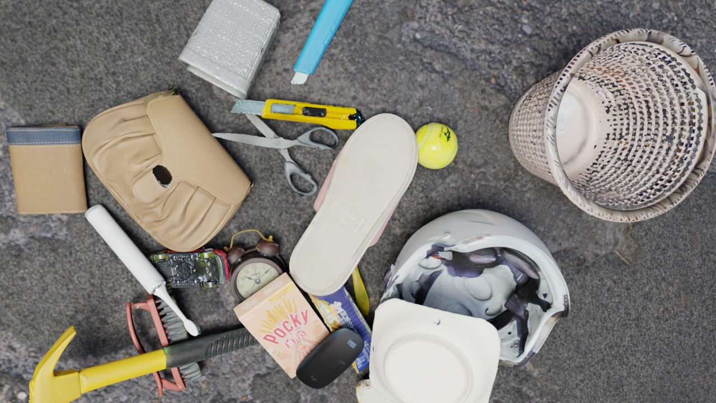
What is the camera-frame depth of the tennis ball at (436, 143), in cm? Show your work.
Edge pixels: (436, 122), (436, 169)
Actual size across the line of sight: about 6.7 cm
Size in the image = 169 - 122 = 47 px
Focal length: about 510 px
Distance from the camera = focal length * actual size / size in the image = 510 * 6.7 / 47 = 72.7 cm
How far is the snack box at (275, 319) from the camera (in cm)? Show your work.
Edge pixels: (241, 302), (295, 376)
Actual size across the line of sight: about 12.8 cm
Size in the image = sqrt((295 - 241)^2 + (376 - 302)^2) = 92 px
Distance from the camera = focal length * actual size / size in the image = 510 * 12.8 / 92 = 71.0 cm
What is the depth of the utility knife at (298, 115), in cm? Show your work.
Edge pixels: (233, 106), (364, 120)
Actual size across the line of sight: about 17.7 cm
Size in the image = sqrt((364 - 233)^2 + (120 - 106)^2) = 132 px
Distance from the camera = focal length * actual size / size in the image = 510 * 17.7 / 132 = 68.4 cm
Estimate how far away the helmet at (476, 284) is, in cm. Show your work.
Edge pixels: (411, 236), (566, 316)
Actual size across the line of sight: about 24.2 cm
Size in the image = sqrt((566 - 411)^2 + (316 - 236)^2) = 174 px
Distance from the camera = focal length * actual size / size in the image = 510 * 24.2 / 174 = 70.9 cm
